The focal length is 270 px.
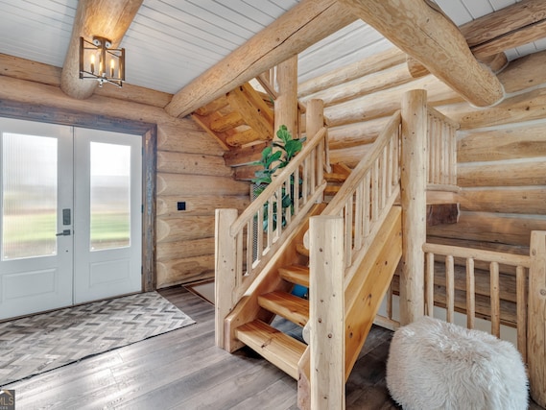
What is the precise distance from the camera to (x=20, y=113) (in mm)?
2821

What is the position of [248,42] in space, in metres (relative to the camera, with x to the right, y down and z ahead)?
(-0.23, -1.46, 2.43)

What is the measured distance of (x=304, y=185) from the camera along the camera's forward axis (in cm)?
290

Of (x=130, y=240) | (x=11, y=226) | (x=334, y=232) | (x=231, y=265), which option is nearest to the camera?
(x=334, y=232)

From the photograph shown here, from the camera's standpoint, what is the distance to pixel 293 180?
3.08 metres

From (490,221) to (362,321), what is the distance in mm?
1871

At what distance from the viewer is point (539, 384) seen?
189cm

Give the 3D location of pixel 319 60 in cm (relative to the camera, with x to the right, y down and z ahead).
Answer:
(62, -197, 375)

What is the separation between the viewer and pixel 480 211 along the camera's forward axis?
291 centimetres

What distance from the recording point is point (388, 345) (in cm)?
258

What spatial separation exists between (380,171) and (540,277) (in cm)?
131

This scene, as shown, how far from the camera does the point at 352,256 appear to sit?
80.8 inches

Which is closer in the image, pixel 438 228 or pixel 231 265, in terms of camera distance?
pixel 231 265

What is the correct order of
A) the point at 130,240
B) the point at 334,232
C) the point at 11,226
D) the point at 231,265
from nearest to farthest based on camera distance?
the point at 334,232 → the point at 231,265 → the point at 11,226 → the point at 130,240

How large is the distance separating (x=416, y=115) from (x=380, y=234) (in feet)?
3.41

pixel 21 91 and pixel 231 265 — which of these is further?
pixel 21 91

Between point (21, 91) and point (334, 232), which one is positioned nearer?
point (334, 232)

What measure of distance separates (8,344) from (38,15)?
9.30ft

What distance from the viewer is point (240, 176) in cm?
453

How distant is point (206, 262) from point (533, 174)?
407cm

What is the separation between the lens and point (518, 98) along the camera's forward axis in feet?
8.66

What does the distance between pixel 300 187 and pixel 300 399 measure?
2061 millimetres

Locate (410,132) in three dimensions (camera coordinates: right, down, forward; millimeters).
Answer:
(1142, -610, 2329)
